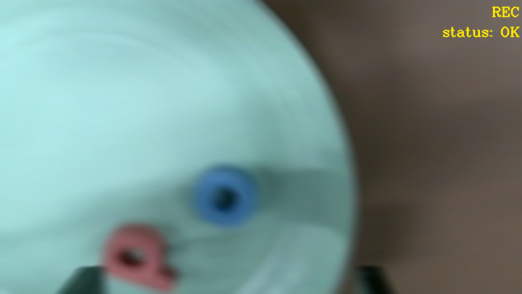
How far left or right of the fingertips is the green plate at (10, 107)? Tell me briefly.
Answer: For the green plate at (10, 107): 8.6 cm to the left.
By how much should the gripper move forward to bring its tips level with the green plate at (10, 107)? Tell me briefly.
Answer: That'd be 2.4 cm.
